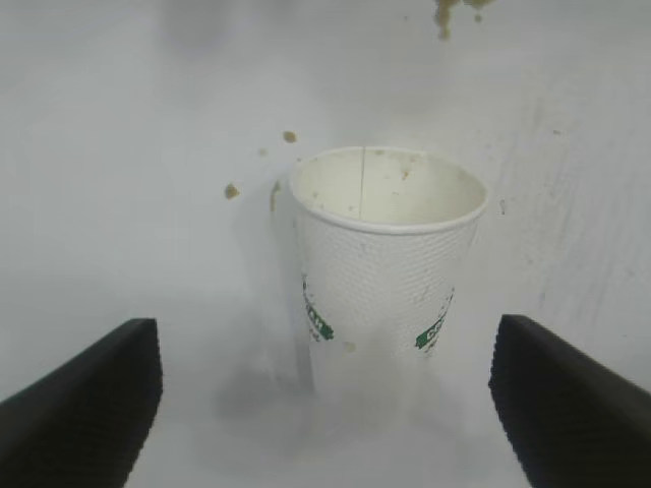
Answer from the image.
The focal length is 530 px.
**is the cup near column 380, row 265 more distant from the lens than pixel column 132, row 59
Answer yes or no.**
No

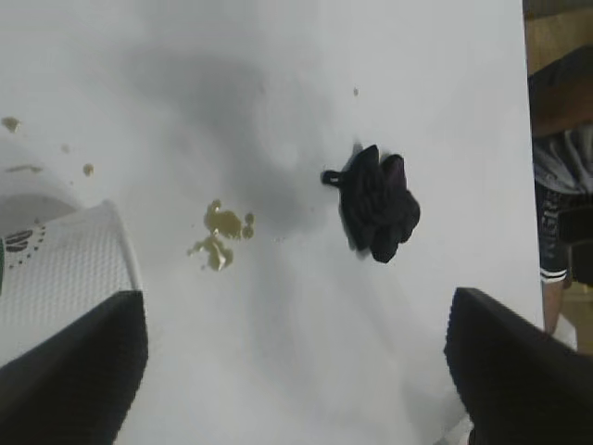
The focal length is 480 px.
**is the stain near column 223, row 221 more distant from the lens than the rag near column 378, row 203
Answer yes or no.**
No

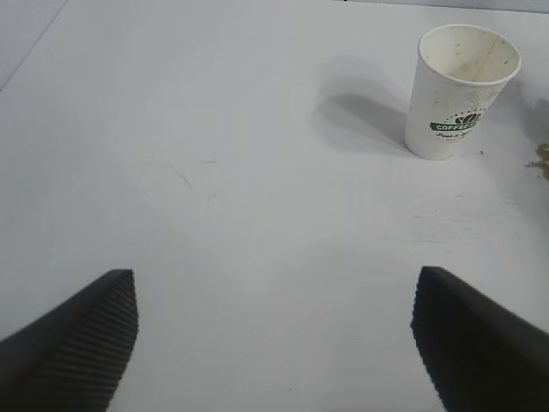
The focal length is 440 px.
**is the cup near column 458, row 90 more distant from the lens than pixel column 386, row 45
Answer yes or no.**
No

